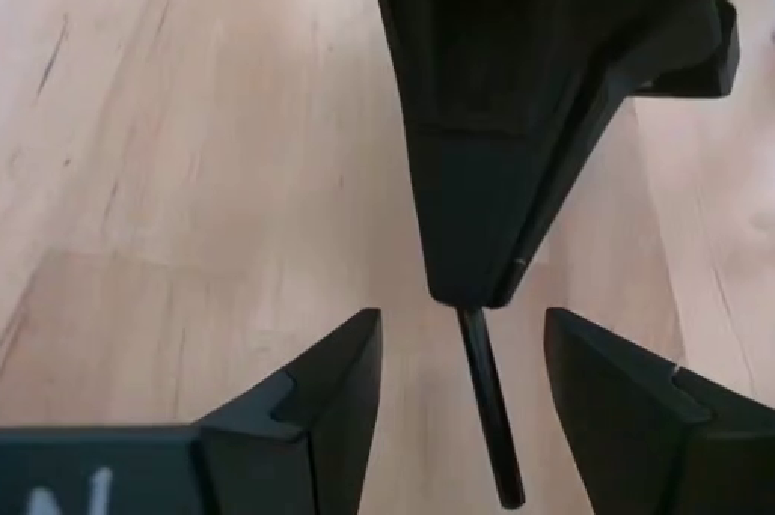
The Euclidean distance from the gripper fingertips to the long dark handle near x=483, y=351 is 1 centimetre.
